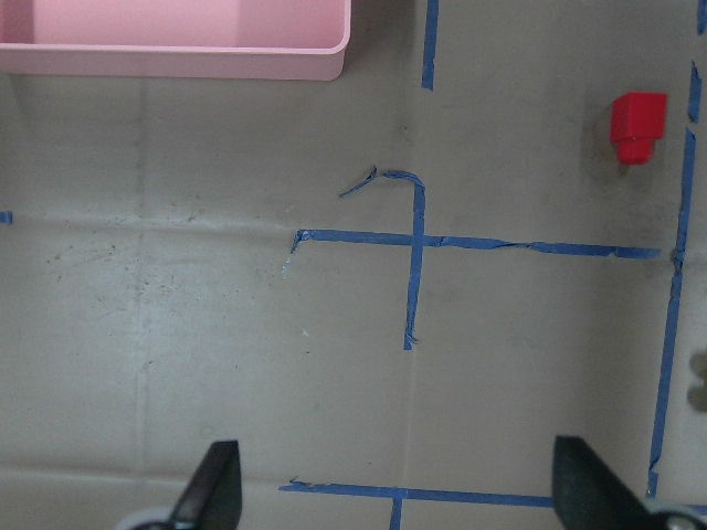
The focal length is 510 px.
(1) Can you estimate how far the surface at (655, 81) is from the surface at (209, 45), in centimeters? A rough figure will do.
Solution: Measured in 3D, the distance from the surface at (209, 45) to the surface at (655, 81) is 40 cm.
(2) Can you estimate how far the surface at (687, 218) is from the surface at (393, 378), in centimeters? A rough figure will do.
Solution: Measured in 3D, the distance from the surface at (393, 378) to the surface at (687, 218) is 30 cm.
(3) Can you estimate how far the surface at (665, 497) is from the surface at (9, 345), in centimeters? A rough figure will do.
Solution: Measured in 3D, the distance from the surface at (9, 345) to the surface at (665, 497) is 64 cm.
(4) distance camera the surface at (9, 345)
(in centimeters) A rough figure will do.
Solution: The surface at (9, 345) lies at roughly 48 cm from the camera.
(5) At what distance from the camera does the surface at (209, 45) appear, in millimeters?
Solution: Seen from the camera, the surface at (209, 45) lies at a depth of 450 mm.
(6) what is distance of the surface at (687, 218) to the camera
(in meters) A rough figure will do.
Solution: The camera is separated from the surface at (687, 218) by 0.46 m.
